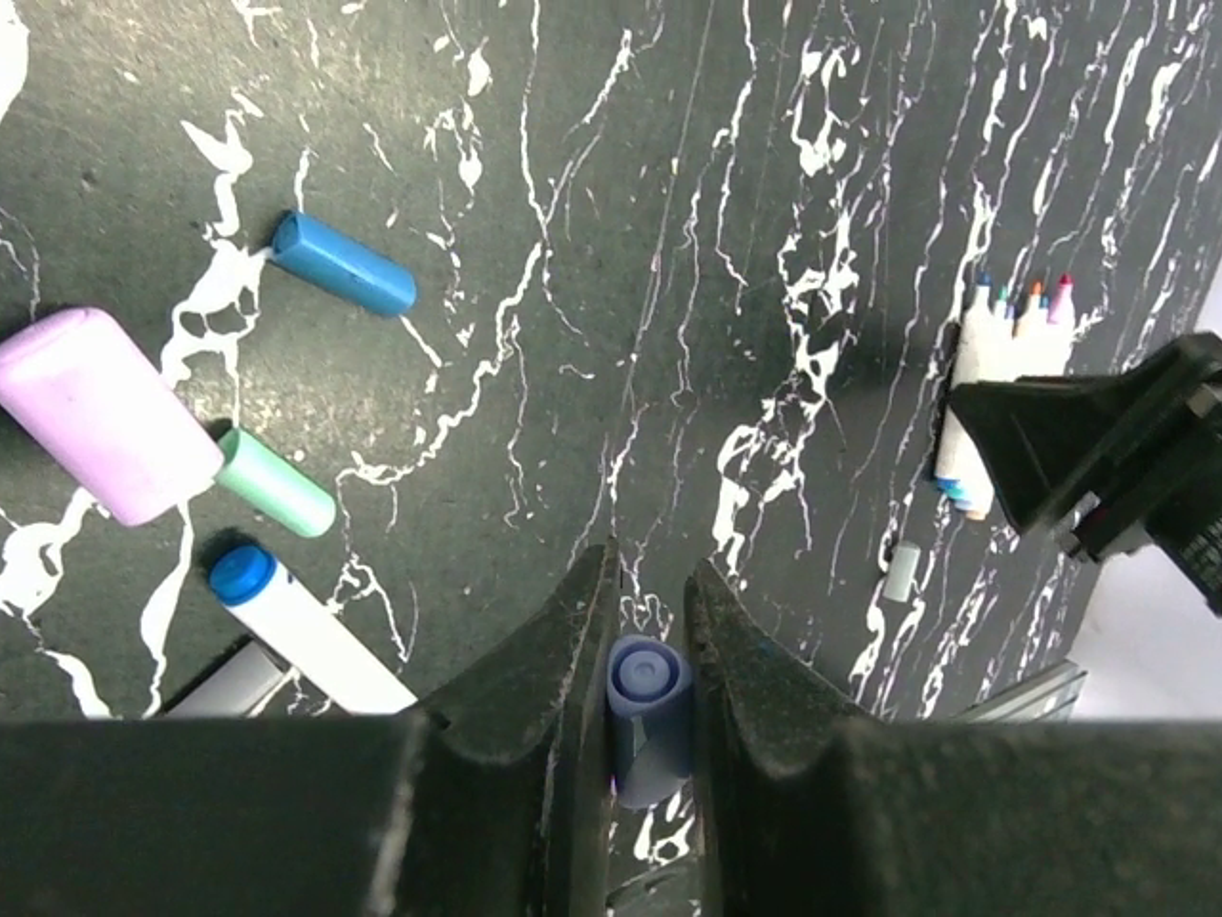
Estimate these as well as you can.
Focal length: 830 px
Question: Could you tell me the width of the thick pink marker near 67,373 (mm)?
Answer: 24 mm.

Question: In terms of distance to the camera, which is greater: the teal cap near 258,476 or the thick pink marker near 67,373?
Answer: The teal cap.

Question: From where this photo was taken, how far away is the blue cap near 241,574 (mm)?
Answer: 187 mm.

